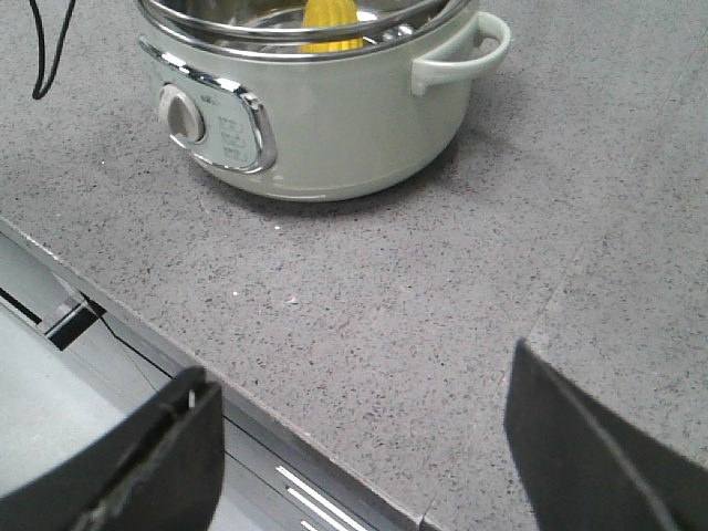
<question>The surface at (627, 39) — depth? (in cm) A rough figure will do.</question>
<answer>55</answer>
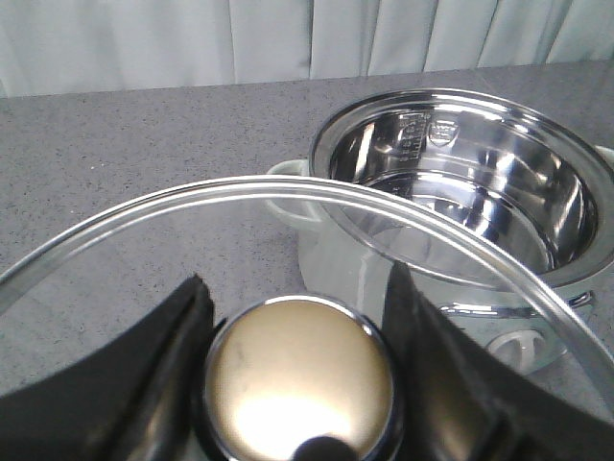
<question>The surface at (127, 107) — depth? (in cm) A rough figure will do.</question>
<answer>67</answer>
